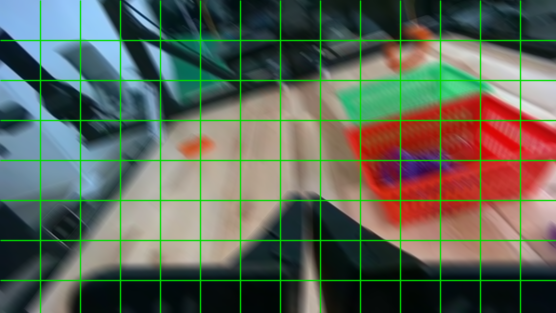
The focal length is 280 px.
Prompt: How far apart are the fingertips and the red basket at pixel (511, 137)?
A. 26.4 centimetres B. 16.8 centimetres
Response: A. 26.4 centimetres

